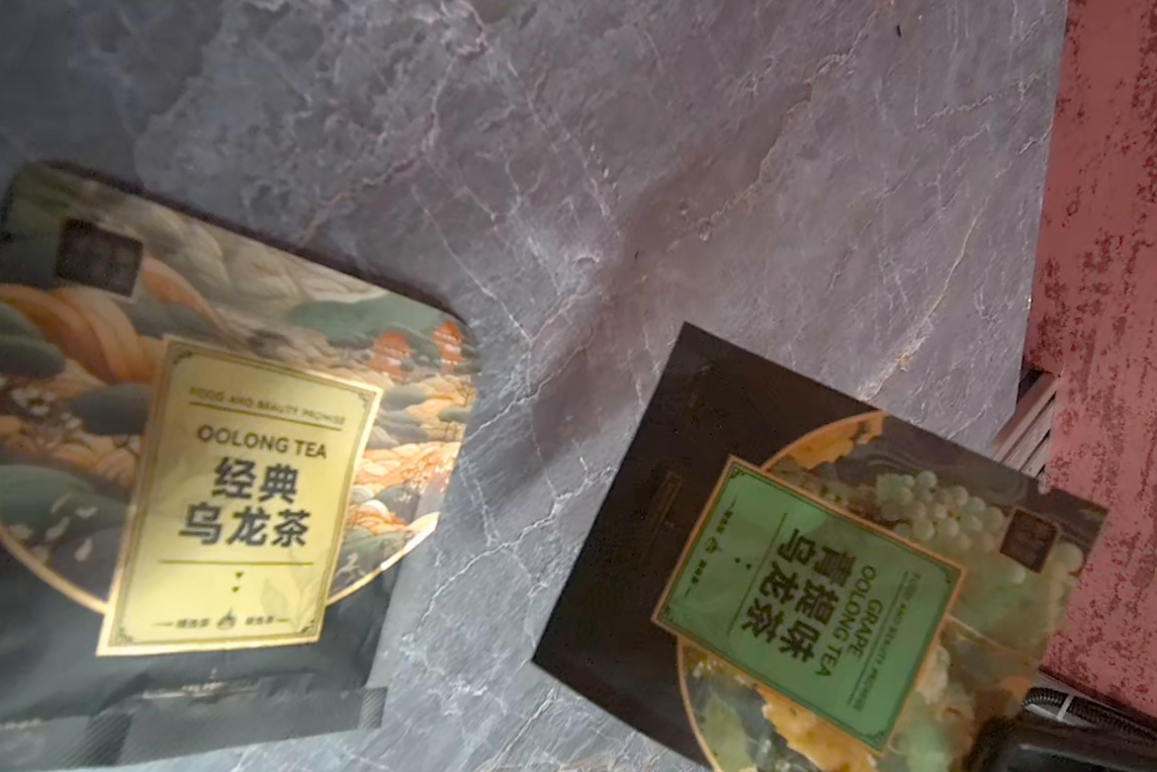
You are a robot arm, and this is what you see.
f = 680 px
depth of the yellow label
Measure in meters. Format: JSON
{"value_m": 0.117}

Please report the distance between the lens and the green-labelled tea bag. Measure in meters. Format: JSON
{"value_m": 0.132}

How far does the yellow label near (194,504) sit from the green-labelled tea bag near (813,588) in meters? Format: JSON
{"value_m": 0.113}

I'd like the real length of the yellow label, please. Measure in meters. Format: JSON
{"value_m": 0.051}

